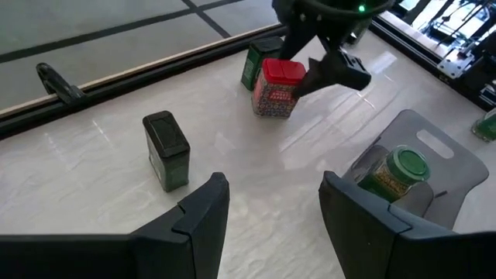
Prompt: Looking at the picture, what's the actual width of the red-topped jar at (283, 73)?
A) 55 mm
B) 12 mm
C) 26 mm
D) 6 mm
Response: A) 55 mm

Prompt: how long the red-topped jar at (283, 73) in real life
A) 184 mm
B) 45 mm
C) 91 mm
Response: C) 91 mm

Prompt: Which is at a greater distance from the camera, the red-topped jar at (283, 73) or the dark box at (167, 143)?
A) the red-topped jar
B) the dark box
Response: A) the red-topped jar

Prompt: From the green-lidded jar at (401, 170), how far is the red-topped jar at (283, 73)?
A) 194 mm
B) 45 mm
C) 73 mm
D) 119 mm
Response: A) 194 mm

